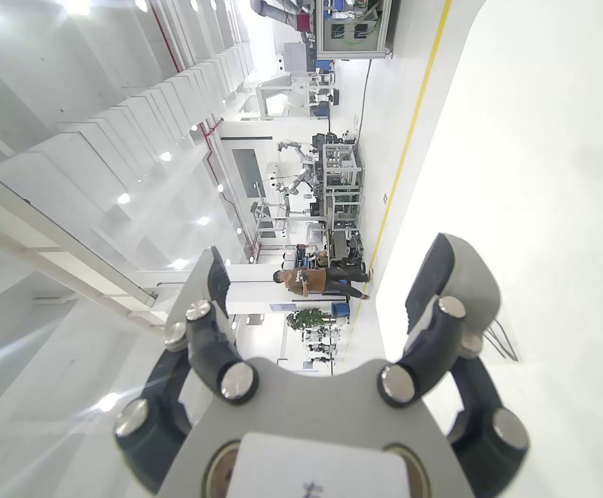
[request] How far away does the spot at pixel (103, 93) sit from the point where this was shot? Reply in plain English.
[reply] It's about 10.6 feet away.
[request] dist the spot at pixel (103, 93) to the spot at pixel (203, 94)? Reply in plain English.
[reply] Estimated: 5.3 feet.
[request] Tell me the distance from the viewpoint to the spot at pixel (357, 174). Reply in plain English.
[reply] Looks like 14.5 feet.
